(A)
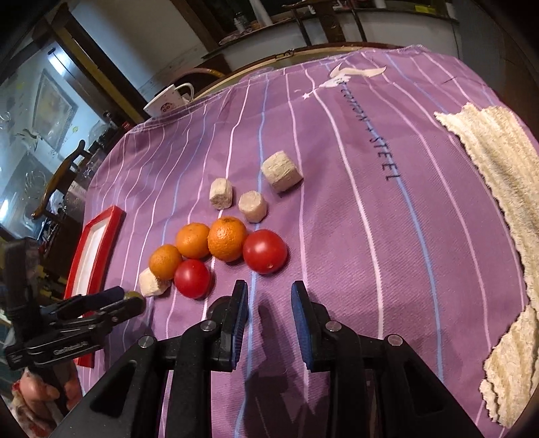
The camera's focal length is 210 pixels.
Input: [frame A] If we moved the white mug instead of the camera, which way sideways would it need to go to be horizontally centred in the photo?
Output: right
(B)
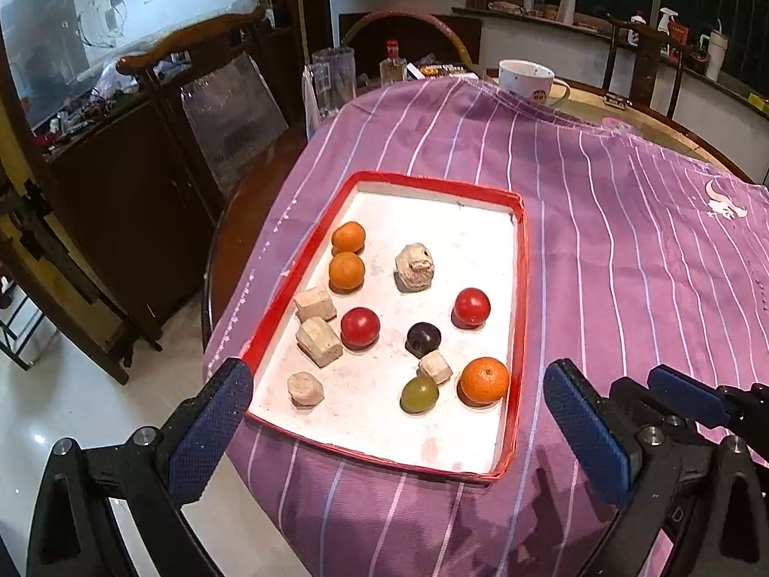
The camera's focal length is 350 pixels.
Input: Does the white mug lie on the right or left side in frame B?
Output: right
